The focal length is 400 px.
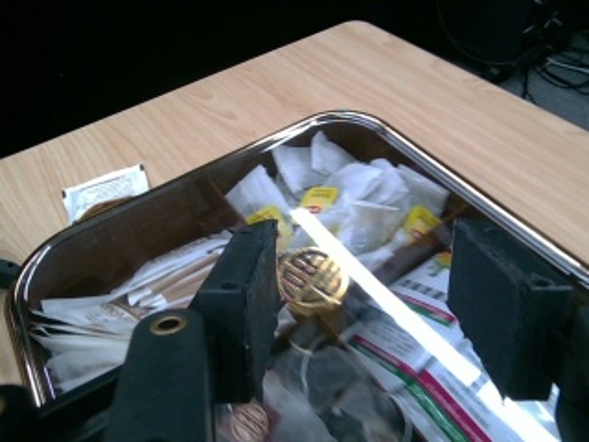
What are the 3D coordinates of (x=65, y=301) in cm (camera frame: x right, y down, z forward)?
(-13.3, 4.7, 24.6)

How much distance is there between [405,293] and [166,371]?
190mm

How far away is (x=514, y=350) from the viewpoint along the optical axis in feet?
0.23

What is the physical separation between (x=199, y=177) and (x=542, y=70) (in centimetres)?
184.7

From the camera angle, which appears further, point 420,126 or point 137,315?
point 420,126

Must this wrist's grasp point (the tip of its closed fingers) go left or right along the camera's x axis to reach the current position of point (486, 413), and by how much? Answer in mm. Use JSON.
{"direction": "right", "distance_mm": 66}

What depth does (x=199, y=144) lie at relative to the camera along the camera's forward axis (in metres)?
0.39

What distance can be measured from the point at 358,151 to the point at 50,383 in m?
0.24

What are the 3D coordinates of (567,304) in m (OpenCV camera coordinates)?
(0.047, 0.015, 0.065)

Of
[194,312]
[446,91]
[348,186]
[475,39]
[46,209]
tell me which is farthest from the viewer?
[475,39]

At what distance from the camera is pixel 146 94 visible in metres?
1.08

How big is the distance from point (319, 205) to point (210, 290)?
0.638 ft

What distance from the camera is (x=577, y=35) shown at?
5.802 feet

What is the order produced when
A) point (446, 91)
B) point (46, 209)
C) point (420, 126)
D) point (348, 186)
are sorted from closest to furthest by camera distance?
point (348, 186) < point (46, 209) < point (420, 126) < point (446, 91)

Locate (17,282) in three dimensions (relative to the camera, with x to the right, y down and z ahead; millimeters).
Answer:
(-147, 33, 227)

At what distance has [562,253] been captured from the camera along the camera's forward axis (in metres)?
0.20

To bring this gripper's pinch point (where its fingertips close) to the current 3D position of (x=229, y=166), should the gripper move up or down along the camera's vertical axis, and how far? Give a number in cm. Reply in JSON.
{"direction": "up", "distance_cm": 4.4}

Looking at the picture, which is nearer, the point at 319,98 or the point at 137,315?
the point at 137,315

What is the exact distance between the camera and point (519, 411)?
0.17m

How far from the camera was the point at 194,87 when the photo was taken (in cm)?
45.4

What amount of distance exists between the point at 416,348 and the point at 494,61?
1635mm

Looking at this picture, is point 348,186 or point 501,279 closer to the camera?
point 501,279

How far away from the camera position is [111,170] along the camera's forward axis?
373 millimetres

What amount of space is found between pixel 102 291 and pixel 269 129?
0.21m

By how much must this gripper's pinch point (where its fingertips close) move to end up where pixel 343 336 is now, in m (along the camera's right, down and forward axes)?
(0.007, 0.054, 0.098)

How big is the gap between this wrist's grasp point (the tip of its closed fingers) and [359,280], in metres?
0.11

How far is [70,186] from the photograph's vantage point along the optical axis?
0.36m
